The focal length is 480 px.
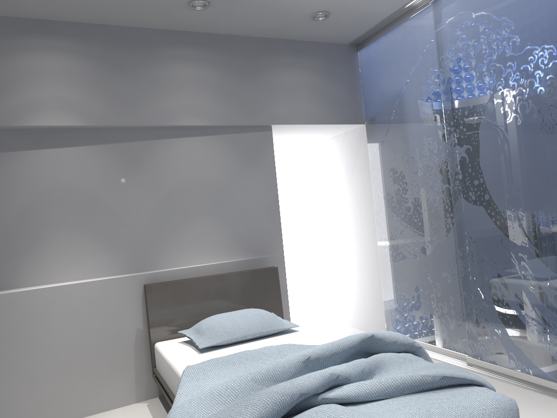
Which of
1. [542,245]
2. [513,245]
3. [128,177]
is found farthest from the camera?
[128,177]

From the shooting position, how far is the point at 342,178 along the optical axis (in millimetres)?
4970

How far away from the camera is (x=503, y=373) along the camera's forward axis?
10.5 ft

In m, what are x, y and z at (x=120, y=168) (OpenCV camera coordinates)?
(-1.18, -0.30, 3.61)

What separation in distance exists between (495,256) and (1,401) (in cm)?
329

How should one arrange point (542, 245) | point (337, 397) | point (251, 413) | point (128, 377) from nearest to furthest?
point (251, 413)
point (337, 397)
point (542, 245)
point (128, 377)

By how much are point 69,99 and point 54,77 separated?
18cm

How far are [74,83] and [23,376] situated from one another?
78.9 inches

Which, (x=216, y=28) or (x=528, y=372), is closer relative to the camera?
(x=528, y=372)

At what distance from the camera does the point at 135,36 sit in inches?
144

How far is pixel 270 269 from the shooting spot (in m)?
3.81

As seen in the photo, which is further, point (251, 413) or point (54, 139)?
point (54, 139)

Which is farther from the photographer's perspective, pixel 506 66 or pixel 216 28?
pixel 216 28

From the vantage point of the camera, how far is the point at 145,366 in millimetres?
3463

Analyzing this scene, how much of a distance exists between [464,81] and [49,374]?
11.2 feet

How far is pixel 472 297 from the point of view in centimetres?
342

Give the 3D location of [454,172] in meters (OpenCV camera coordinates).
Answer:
(1.27, -0.26, 3.48)

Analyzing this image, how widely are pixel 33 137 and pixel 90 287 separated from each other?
3.71 feet

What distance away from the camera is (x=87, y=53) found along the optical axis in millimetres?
3490

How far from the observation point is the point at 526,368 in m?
3.05

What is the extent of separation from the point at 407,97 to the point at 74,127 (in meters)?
2.57

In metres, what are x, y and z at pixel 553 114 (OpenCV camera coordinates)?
(1.57, -0.54, 2.75)

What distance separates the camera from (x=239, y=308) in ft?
12.0
